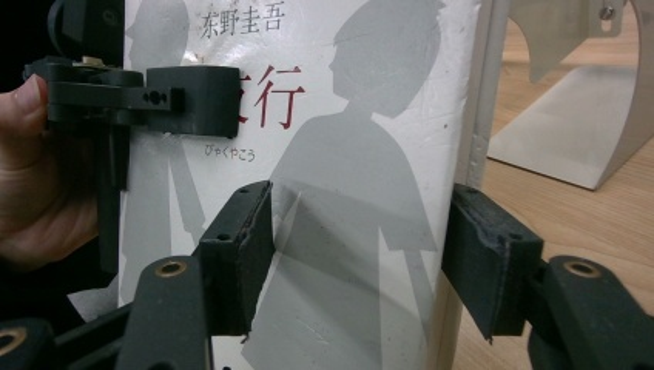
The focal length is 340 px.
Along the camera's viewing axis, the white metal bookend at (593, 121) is 23.4 centimeters out.
